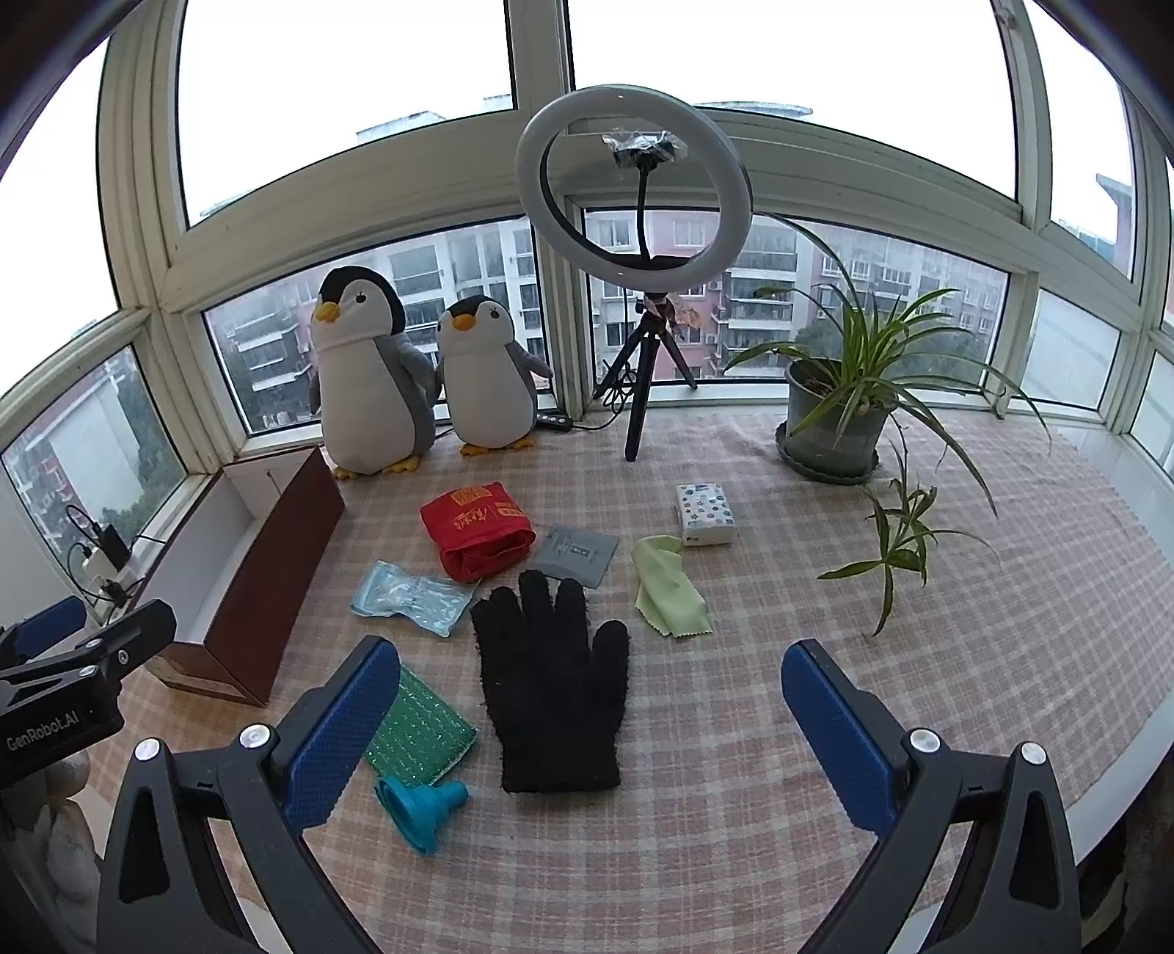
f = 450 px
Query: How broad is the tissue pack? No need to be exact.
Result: 5 centimeters
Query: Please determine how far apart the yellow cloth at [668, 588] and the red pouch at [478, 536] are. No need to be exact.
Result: 19 centimeters
